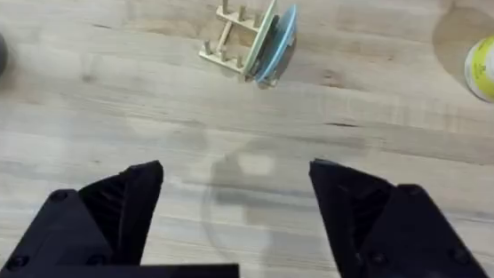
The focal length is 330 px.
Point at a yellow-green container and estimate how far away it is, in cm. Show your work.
Pixel: (492, 66)
Endpoints: (489, 36), (489, 100)
Size in the image = 100 − 36 = 64 px
Physical size ≈ 9.7 cm
Depth = focal length × physical size / size in the image = 330 × 9.7 / 64 = 50.0 cm
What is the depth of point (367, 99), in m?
0.517
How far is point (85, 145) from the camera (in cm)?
50.4
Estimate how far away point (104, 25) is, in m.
0.509
